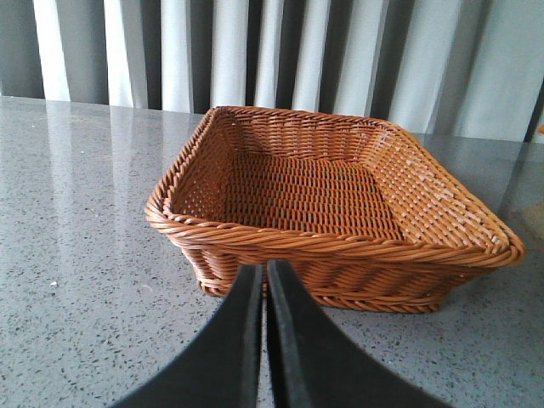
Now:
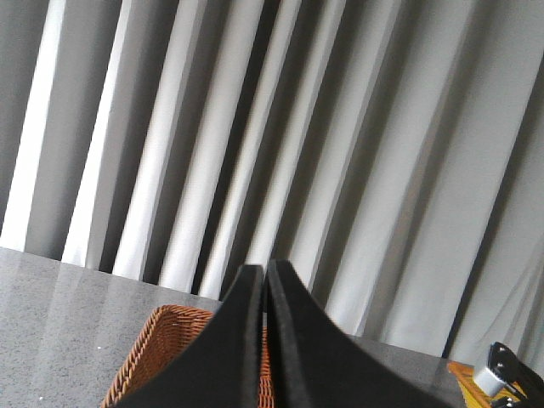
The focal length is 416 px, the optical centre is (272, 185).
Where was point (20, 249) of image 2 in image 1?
[67, 99]
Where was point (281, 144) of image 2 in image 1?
out of view
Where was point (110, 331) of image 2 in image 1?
[171, 145]
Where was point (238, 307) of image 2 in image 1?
on the gripper
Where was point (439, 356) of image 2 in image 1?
[521, 141]
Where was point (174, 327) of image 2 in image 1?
[234, 126]
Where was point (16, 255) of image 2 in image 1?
[64, 103]
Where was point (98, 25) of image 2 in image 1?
out of view
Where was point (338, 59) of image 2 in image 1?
out of view
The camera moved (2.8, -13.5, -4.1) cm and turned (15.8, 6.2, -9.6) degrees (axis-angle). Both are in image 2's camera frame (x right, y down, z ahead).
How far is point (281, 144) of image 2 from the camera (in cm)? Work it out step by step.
Match in image 1: out of view, so can't triangulate
Estimated depth ≈ 79.6 cm
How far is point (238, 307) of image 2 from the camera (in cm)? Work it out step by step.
Match in image 1: it moves with the camera, so can't triangulate
Estimated depth ≈ 8.8 cm
